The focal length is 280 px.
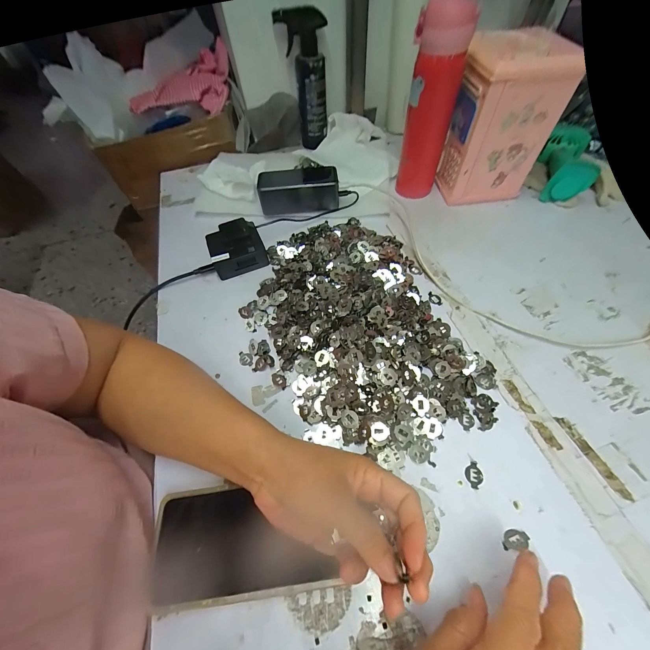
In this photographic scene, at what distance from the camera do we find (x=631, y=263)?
15.37 inches

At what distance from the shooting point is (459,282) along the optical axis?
1.275 feet

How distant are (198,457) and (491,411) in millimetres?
294

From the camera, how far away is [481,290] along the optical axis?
0.38 metres

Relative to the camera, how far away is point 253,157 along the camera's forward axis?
571 millimetres

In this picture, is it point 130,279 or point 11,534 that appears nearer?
point 11,534

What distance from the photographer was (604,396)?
0.978ft

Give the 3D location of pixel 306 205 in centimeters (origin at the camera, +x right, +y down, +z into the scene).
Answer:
(-3.1, -20.1, 46.4)

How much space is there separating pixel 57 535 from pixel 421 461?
0.904ft

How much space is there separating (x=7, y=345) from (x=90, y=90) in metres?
0.61

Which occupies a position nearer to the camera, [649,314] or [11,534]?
[11,534]

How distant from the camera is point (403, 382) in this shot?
0.30 metres

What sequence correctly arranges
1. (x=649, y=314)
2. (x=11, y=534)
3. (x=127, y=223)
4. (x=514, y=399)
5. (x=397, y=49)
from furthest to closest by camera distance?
(x=127, y=223) → (x=397, y=49) → (x=649, y=314) → (x=514, y=399) → (x=11, y=534)

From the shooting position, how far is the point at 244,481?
22.3 centimetres

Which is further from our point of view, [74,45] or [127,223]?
[127,223]

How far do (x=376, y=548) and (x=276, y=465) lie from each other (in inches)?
3.39

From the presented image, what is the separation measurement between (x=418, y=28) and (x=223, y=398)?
49.2cm

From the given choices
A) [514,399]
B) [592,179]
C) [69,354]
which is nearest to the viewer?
[69,354]

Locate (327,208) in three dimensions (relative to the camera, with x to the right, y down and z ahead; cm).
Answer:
(0.5, -19.9, 46.9)

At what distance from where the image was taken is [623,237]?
41.6 centimetres

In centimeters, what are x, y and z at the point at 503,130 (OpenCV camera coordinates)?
(25.1, -27.4, 38.7)

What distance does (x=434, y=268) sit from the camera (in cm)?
40.6

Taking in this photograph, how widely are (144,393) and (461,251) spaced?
45.2 centimetres
